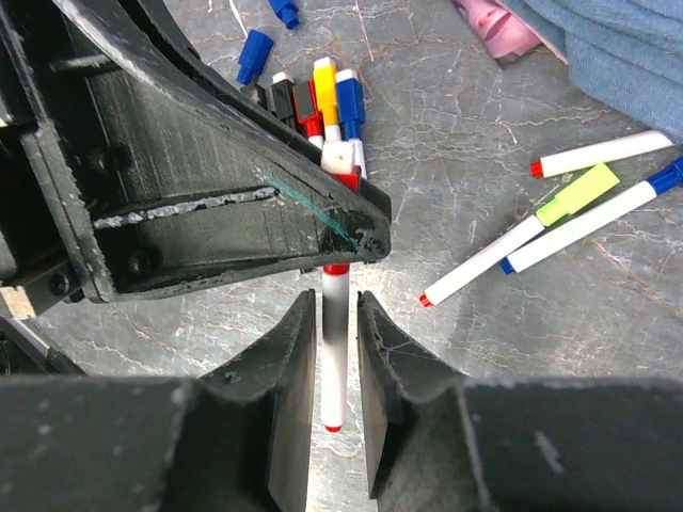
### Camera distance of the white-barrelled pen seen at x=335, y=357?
Its depth is about 0.147 m.

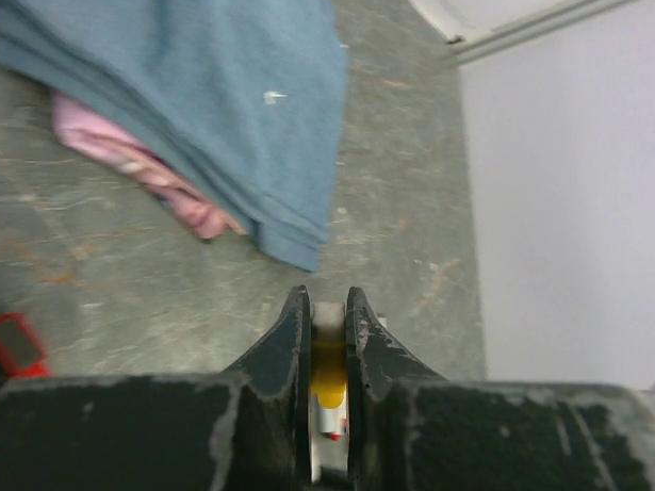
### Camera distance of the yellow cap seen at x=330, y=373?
Its depth is about 0.111 m.

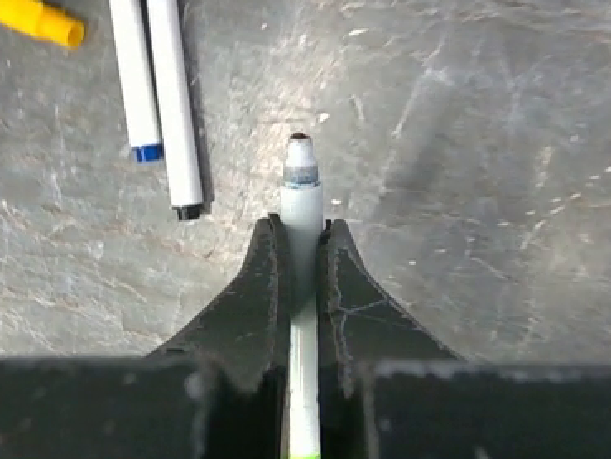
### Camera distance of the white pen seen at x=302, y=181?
Its depth is about 0.127 m.

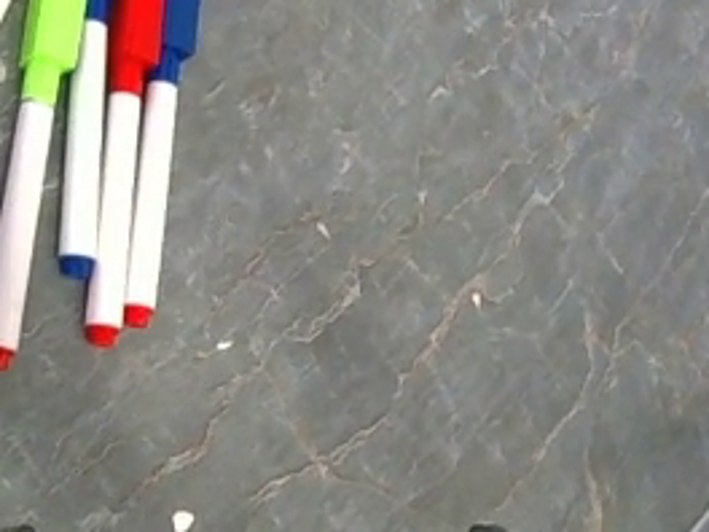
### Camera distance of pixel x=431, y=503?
Its depth is about 0.368 m.

